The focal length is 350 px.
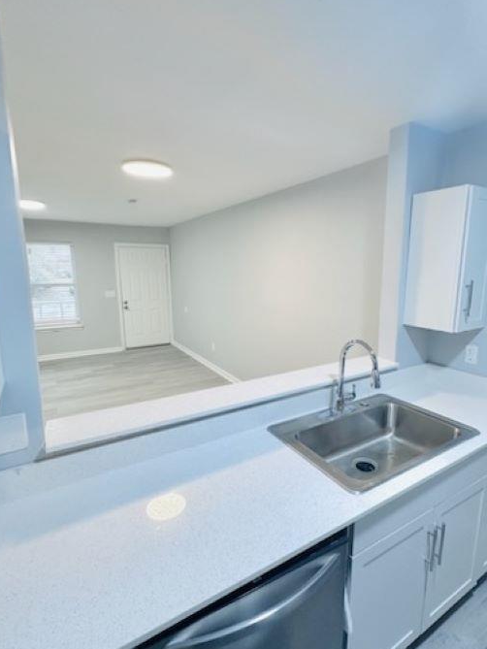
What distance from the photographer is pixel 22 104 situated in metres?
1.69

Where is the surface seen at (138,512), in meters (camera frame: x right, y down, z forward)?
(-0.32, 0.57, 1.08)

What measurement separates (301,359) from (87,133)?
2531 mm

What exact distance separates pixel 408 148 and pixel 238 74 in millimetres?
1011

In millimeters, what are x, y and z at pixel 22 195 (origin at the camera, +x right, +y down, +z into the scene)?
(-2253, -1320, 3676)

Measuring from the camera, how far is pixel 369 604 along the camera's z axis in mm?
1180

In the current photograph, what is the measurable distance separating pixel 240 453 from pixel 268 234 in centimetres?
284

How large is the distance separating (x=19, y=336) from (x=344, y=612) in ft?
4.42

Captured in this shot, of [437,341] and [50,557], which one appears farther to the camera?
[437,341]

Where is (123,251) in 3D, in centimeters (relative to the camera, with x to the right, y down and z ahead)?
(-212, -129, 632)

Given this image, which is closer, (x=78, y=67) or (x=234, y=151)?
(x=78, y=67)

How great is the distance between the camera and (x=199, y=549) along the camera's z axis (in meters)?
0.93

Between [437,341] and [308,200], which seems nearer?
[437,341]

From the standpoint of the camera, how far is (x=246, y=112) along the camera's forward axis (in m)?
1.73

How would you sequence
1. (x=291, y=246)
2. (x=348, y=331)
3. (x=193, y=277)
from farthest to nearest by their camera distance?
(x=193, y=277) > (x=291, y=246) > (x=348, y=331)

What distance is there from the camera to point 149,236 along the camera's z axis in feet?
21.5

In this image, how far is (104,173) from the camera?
2.88 meters

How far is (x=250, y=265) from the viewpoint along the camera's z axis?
4163 mm

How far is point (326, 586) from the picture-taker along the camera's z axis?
100 cm

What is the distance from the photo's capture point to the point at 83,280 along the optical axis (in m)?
6.08

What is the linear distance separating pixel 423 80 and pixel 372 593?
1.93m

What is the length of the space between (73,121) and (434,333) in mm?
2382

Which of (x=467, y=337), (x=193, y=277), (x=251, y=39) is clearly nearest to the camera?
(x=251, y=39)
